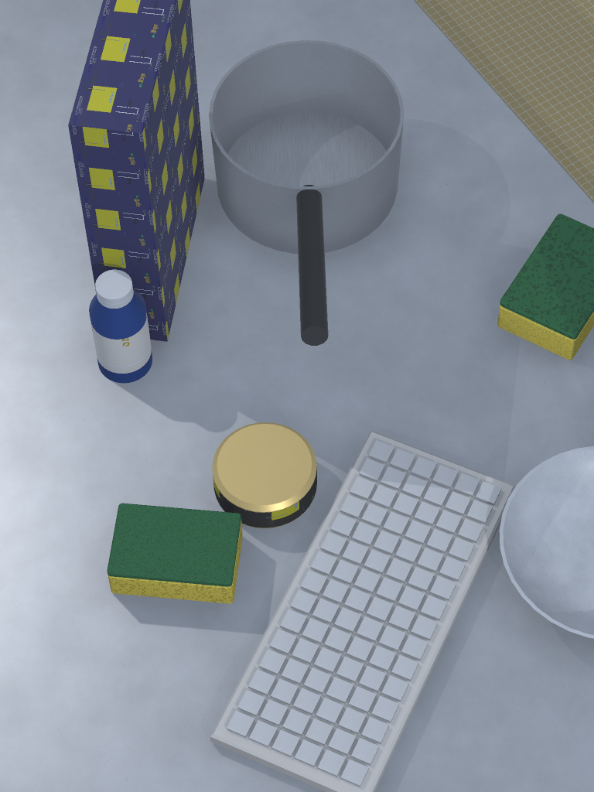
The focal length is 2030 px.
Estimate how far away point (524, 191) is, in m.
1.840
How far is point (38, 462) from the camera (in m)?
1.691
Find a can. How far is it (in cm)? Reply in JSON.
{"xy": [265, 474], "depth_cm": 164.1}
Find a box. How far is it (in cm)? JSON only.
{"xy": [140, 148], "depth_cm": 153.8}
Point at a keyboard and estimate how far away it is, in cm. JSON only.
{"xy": [364, 618], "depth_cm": 159.0}
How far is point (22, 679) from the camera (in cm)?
158.4
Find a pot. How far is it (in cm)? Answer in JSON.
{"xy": [302, 141], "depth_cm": 186.9}
